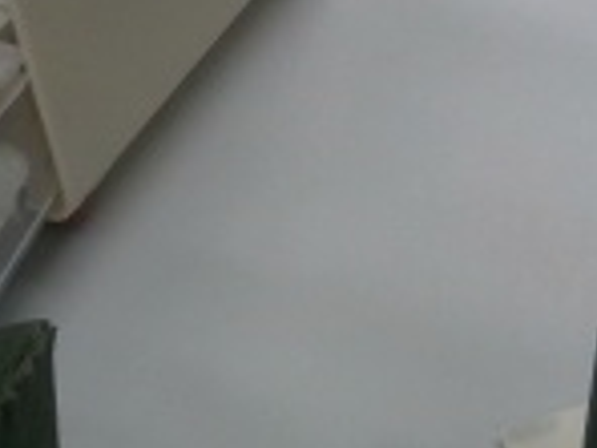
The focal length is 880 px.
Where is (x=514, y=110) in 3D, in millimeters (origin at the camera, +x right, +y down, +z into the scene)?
(56, -29, 238)

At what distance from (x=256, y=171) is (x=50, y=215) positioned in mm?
56

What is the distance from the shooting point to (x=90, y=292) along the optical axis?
0.196m

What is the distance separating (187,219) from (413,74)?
0.079 metres

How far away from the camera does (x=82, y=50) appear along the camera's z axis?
6.81 inches

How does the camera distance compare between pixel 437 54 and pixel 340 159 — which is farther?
pixel 437 54

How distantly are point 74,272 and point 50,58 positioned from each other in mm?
55

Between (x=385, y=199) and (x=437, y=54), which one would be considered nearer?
(x=385, y=199)

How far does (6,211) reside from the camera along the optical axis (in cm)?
16.7

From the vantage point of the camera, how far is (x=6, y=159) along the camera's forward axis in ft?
0.535

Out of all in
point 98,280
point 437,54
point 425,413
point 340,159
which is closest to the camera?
point 425,413

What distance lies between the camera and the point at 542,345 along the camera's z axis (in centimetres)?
18.8

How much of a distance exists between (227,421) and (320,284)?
0.040 meters

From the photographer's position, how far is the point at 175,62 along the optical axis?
21.2 cm

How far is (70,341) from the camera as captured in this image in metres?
0.187

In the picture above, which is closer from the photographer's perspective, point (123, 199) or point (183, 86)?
point (123, 199)

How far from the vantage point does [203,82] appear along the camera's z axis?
245mm

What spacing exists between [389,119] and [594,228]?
5.9cm

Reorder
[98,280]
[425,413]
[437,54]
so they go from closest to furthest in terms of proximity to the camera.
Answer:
[425,413] → [98,280] → [437,54]

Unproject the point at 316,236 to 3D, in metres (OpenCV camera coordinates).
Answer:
(0.004, 0.003, 0.208)

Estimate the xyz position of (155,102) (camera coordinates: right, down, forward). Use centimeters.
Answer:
(-3.4, -2.8, 20.9)

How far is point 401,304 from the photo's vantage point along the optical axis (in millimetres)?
195
